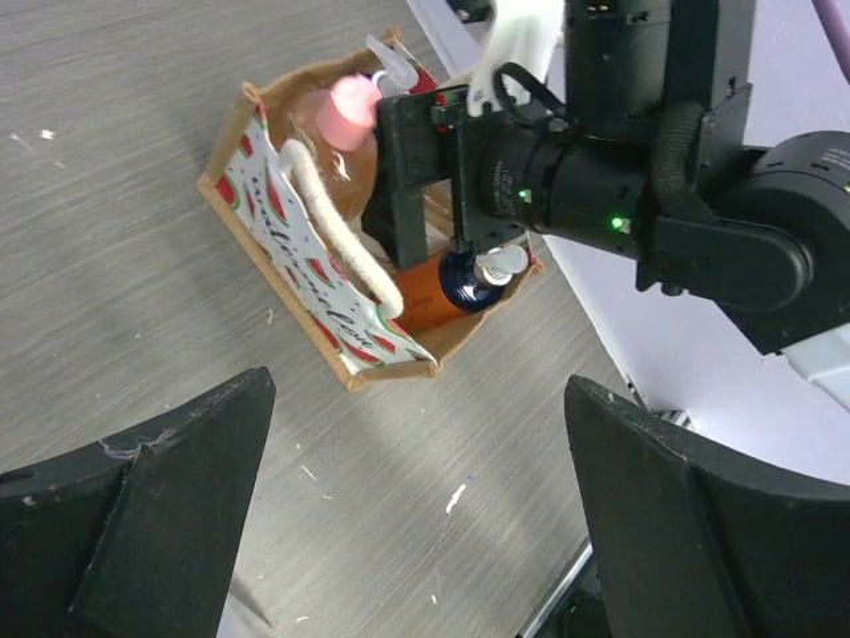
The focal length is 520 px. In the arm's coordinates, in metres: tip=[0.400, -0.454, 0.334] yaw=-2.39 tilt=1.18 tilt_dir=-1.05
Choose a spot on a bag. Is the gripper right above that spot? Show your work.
Bag: pixel (246, 180)
Where the gripper would land: (227, 421)
Error right in the image: about -0.015 m (as if seen from straight overhead; perspective puts the point's pixel right of the landing spot)
Error up in the image: about 0.174 m
Image right, in the arm's axes = (cos(yaw), sin(yaw)) = (cos(-2.39), sin(-2.39)) = (-0.731, -0.683)
Image up, in the arm's axes = (-sin(yaw), cos(yaw)) = (0.683, -0.731)
Move = error right * image right + error up * image up = -0.015 * (-0.731, -0.683) + 0.174 * (0.683, -0.731) = (0.130, -0.117) m
New position = tip + move = (0.400, -0.454) + (0.130, -0.117) = (0.530, -0.571) m
Distance to move = sqrt(0.130^2 + (-0.117)^2) = 0.175 m
Lined up (within 0.02 m)? 0.175 >= 0.02, so no
